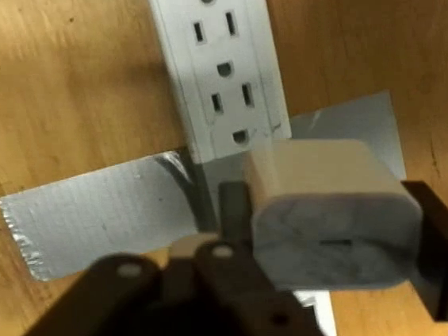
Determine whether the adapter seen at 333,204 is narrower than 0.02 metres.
No.
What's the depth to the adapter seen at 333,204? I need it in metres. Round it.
Roughly 0.15 metres from the viewpoint.
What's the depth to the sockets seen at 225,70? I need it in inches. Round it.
Somewhere near 9 inches.
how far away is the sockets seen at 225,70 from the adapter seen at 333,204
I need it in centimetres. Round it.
~11 centimetres
